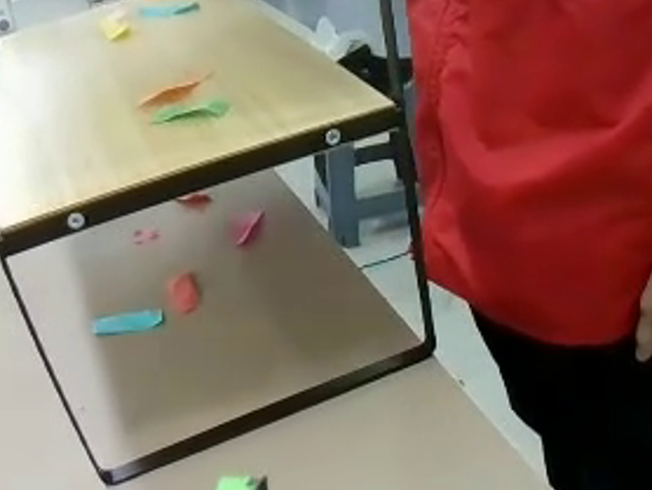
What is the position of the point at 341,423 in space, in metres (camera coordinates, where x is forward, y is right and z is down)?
(0.464, 0.007, 0.099)

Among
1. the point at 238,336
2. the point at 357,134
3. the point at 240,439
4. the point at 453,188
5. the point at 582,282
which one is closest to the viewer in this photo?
the point at 357,134

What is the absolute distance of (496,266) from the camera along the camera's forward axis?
2.123 ft

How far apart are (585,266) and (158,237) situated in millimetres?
340

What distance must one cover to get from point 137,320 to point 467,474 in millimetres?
274

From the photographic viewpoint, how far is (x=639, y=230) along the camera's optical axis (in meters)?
0.575

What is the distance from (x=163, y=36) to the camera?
598 mm

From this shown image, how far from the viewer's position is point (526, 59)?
0.566 metres

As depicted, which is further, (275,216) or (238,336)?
(275,216)

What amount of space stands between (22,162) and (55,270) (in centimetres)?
24.7

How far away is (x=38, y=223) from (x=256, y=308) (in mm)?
227

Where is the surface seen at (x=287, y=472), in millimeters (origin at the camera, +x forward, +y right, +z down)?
(439, -23, 120)

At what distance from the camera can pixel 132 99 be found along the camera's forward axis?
48.8 centimetres

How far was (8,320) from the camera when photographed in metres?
0.614

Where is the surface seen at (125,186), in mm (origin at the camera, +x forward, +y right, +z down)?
(384, -93, -27)

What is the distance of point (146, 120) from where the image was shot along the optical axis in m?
0.455

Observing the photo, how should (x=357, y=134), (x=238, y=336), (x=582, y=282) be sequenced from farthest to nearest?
(x=582, y=282), (x=238, y=336), (x=357, y=134)

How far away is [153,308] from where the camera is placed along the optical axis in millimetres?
594

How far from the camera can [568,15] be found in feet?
1.735

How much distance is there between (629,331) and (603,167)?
16.4 cm

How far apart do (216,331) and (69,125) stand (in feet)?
0.566

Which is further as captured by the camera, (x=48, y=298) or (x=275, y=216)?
(x=275, y=216)

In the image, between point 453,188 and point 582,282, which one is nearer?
point 582,282
